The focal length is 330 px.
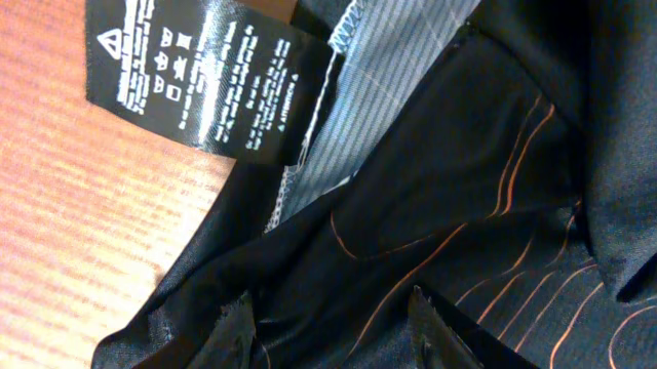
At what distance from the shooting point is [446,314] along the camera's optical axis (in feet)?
0.232

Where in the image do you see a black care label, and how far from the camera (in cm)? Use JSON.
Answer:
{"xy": [200, 76], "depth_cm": 6.9}

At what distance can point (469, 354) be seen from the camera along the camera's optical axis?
0.056 m

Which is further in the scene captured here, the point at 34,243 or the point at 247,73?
the point at 34,243

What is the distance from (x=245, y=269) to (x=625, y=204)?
0.343 feet

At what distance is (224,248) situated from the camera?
9.3 centimetres

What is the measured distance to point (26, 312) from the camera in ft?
0.322

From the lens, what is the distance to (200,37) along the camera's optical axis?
0.066 metres

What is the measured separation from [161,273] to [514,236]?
0.334 ft

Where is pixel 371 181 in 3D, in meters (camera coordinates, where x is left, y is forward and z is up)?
(-0.011, 0.090, 0.001)

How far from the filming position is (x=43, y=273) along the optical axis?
0.096 meters

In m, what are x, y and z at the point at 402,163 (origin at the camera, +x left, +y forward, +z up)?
(-0.019, 0.090, 0.006)

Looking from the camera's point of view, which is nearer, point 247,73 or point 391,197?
point 247,73

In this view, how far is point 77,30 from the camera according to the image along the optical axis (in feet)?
0.278

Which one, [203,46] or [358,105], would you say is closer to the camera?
[203,46]

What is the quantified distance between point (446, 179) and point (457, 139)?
0.44 inches

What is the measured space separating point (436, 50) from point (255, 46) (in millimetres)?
47

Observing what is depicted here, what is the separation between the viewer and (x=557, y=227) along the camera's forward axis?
0.093 metres
